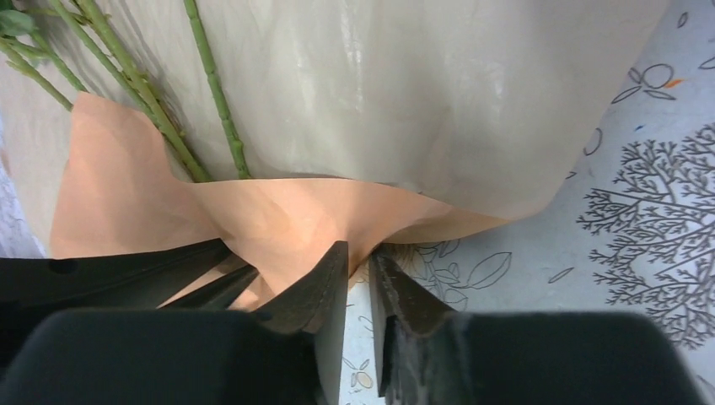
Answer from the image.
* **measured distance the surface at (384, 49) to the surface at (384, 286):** 8.2 centimetres
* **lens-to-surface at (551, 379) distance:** 3.0 centimetres
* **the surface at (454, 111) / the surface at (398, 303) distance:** 6.8 centimetres
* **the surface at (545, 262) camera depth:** 11.6 centimetres
